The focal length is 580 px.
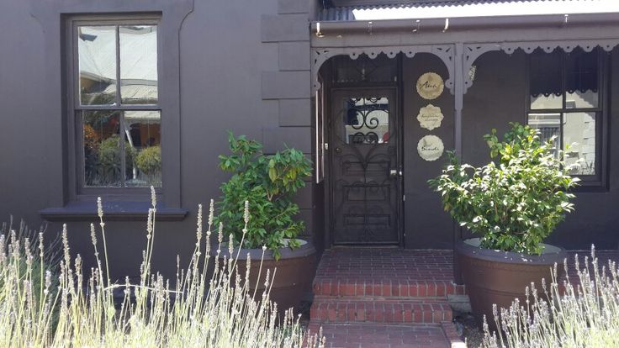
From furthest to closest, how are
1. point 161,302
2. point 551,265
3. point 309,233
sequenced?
point 309,233 > point 551,265 > point 161,302

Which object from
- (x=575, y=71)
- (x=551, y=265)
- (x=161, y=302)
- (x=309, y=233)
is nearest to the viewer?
(x=161, y=302)

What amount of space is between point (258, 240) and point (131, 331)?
2394 millimetres

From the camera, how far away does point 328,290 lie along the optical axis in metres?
5.77

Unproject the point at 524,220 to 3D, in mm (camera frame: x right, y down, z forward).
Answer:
(1792, 389, 4863)

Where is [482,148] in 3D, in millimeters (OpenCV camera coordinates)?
(2208, -328, 7449)

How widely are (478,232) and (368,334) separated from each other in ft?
4.45

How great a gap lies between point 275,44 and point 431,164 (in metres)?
2.83

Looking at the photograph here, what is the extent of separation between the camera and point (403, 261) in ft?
22.4

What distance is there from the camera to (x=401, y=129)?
25.0 feet

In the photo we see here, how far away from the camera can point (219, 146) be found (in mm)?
5922

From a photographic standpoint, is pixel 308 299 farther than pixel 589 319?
Yes

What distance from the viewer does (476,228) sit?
5.15m

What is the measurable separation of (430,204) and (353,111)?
1.58 m

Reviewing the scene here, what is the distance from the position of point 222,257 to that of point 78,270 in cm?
222

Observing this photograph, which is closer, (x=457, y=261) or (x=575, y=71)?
(x=457, y=261)

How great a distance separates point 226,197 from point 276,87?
50.4 inches

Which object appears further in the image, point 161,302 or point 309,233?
point 309,233

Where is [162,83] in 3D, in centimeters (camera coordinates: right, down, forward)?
(-150, -92, 595)

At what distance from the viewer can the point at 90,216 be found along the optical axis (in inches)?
236

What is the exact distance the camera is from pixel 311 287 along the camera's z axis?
5824 mm

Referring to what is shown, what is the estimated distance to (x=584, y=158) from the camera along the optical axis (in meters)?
7.39

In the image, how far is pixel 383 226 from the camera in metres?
7.82
